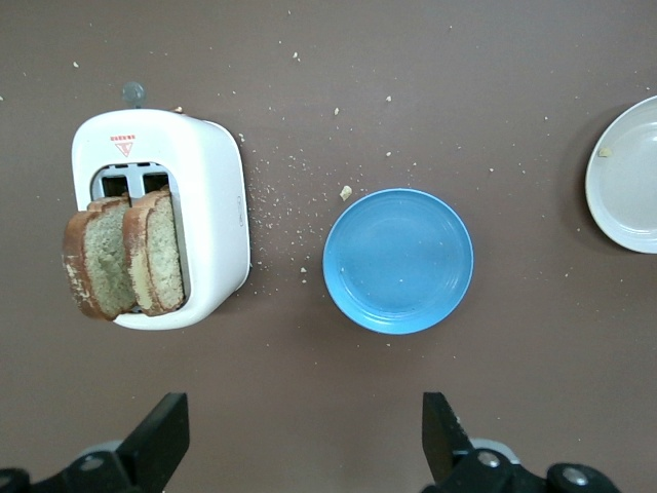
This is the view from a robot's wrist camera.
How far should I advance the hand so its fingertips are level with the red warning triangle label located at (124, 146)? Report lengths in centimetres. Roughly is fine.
Approximately 22 cm.

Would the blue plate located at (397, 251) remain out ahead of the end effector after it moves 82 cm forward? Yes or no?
no

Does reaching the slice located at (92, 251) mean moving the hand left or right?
Easy: left.

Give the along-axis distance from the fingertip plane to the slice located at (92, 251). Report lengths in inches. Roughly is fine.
7 in ahead.

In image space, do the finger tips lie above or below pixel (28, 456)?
The finger tips appear above pixel (28, 456) in the photo.

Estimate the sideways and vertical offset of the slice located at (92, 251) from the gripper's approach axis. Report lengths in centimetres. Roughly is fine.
The alignment correction needed for the slice located at (92, 251) in the gripper's own frame is 20 cm left and 5 cm up.

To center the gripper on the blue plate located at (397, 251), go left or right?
Should be right.

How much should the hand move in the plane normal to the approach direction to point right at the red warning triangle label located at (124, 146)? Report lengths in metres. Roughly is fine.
The alignment correction needed for the red warning triangle label located at (124, 146) in the gripper's frame is 0.19 m left and 0.14 m up.

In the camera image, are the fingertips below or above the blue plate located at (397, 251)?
The fingertips appear below the blue plate located at (397, 251) in the camera image.

